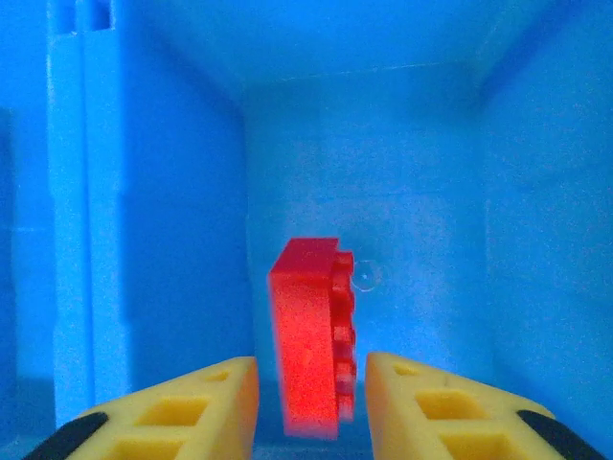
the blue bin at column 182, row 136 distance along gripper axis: 7.3 cm
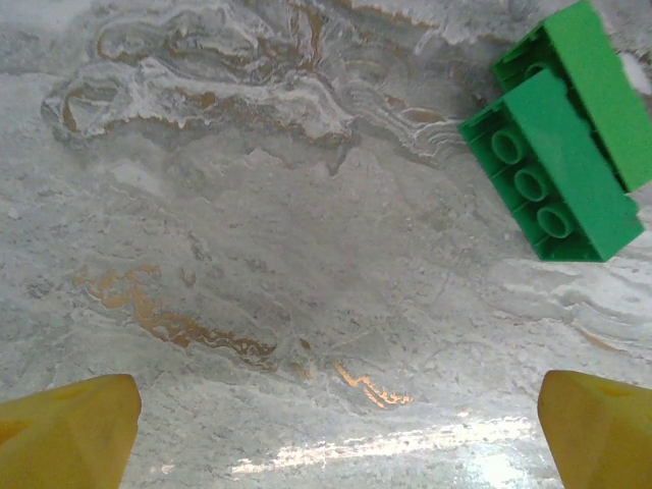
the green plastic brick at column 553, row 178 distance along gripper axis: 5.6 cm
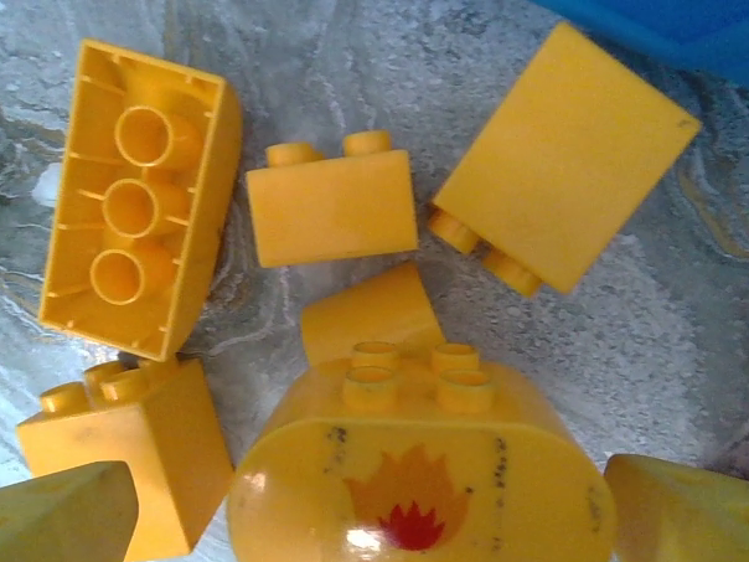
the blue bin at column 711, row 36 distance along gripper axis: 2.4 cm
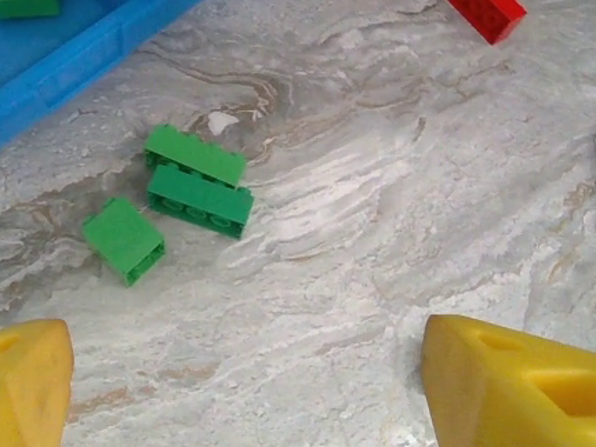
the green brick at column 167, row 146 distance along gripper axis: 24.0 cm
